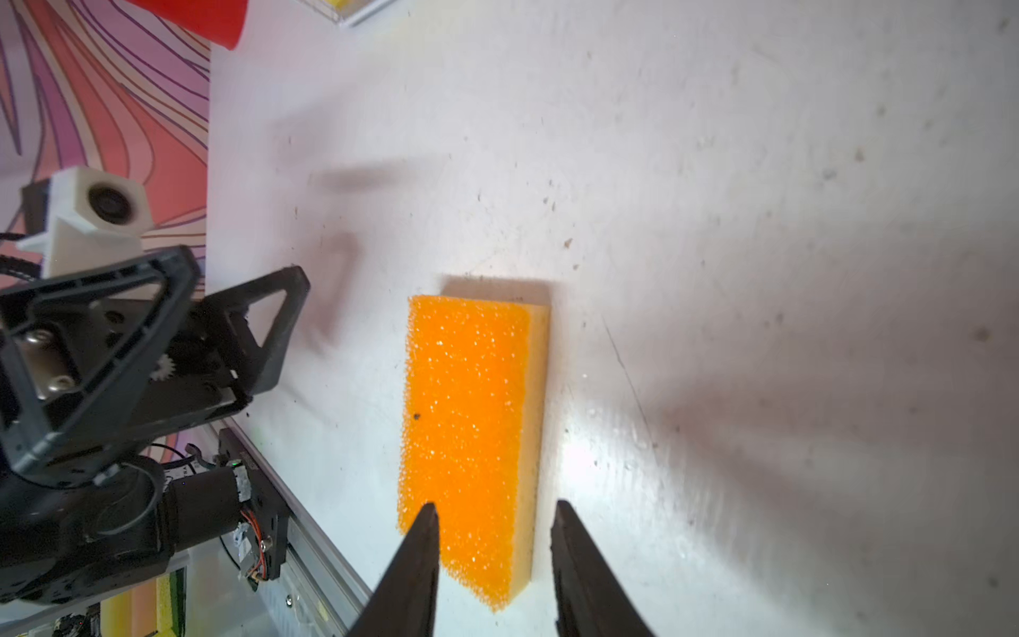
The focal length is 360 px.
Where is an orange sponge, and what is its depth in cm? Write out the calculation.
Pixel: (475, 343)
Edges: (459, 581), (480, 301)
Size in the image = √((480 - 459)² + (581 - 301)²) = 281 px
Actual size ≈ 11.2 cm
Depth = focal length × actual size / size in the image = 360 × 11.2 / 281 = 14.3 cm
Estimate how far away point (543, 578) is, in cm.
15.0
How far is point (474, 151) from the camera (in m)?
0.173
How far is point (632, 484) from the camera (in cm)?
12.6
